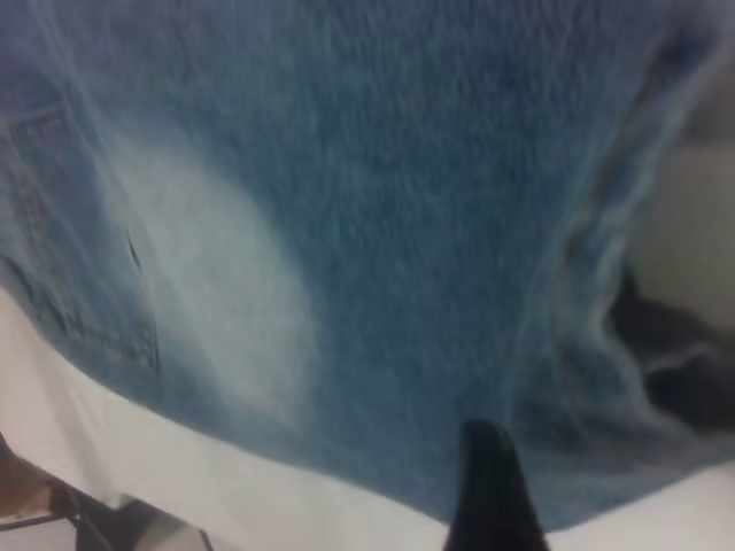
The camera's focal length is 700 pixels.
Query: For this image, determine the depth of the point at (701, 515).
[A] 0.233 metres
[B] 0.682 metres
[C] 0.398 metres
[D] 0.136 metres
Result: [D] 0.136 metres
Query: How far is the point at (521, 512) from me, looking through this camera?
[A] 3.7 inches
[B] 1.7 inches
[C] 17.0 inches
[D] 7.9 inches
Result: [A] 3.7 inches
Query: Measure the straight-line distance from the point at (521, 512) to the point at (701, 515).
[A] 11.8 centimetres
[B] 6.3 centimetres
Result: [B] 6.3 centimetres
